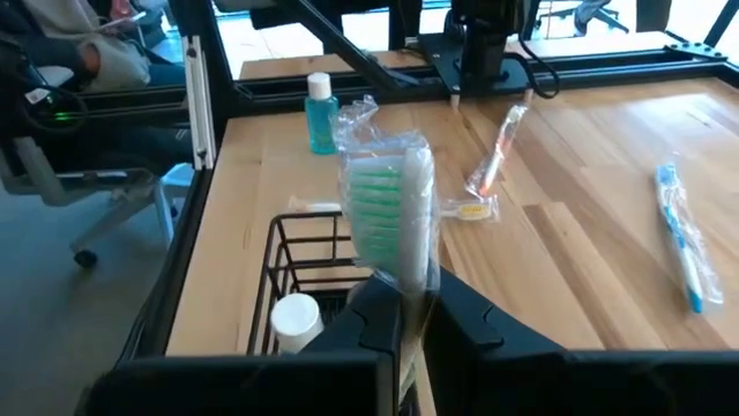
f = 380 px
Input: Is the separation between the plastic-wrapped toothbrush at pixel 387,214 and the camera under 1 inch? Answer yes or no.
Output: No
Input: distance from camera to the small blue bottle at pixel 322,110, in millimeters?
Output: 402 millimeters
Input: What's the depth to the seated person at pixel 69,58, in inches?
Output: 36.0 inches
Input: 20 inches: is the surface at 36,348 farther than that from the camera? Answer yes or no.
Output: Yes
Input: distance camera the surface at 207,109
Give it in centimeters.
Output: 43.9 centimeters
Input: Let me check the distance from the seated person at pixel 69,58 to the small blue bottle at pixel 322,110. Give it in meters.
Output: 0.911 meters
